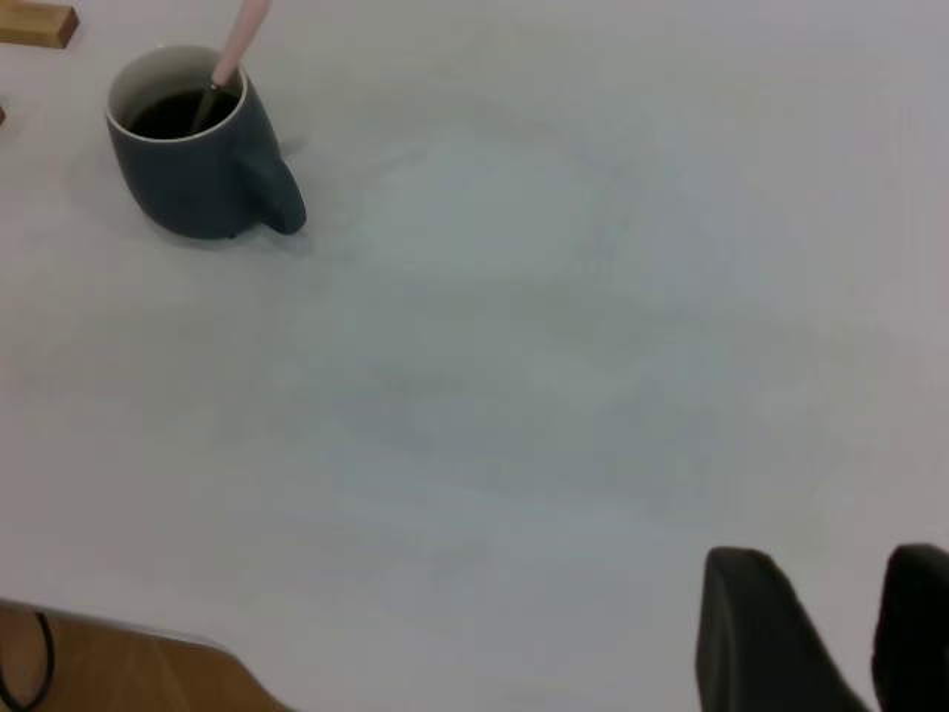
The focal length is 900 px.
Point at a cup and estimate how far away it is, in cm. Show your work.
Position in the image: (193, 178)
Opposite edges: (127, 182), (270, 122)
Size in the image = sqrt((270 - 127)**2 + (182 - 122)**2) = 155 px
True size ~ 9.1 cm
Distance = focal length * true size / size in the image = 900 * 9.1 / 155 = 52.8 cm
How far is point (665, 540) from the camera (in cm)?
48.7
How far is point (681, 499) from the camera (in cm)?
50.0
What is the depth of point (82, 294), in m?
0.56
